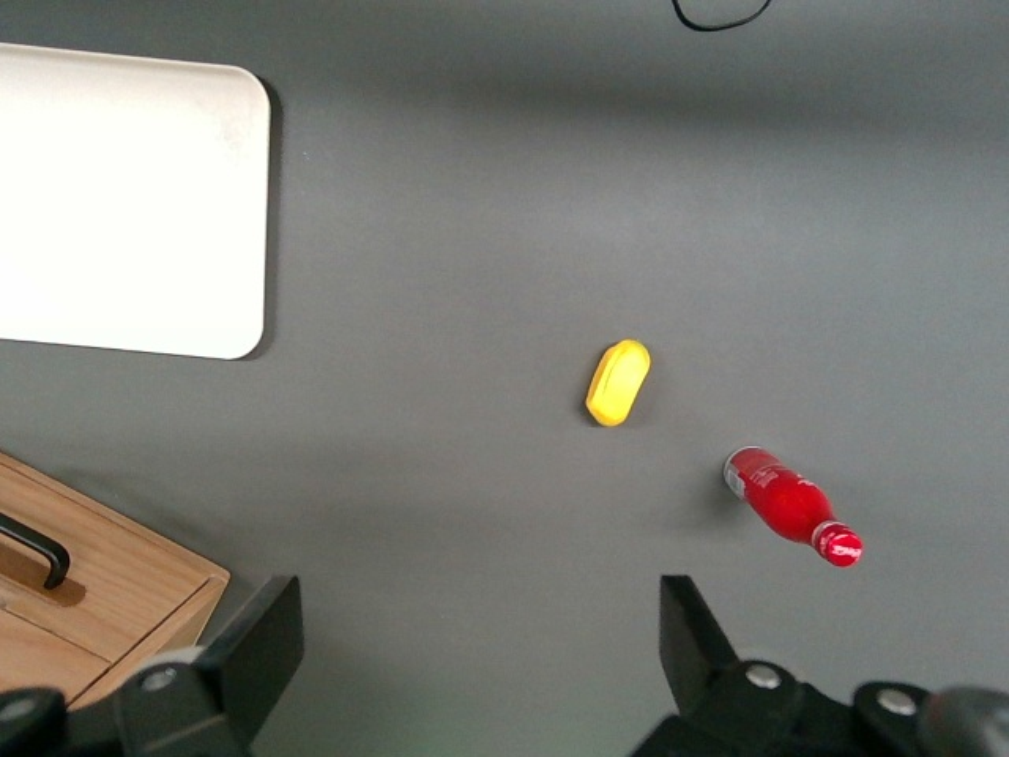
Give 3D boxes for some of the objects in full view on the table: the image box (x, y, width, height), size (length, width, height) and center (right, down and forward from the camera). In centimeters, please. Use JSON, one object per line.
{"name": "red bottle", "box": [724, 446, 138, 122], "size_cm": [4.4, 3.9, 18.7], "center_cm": [23.2, 9.7, 51.5]}
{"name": "yellow object", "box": [585, 339, 66, 87], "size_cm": [8.0, 4.1, 4.6], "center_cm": [10.3, 0.1, 57.1]}

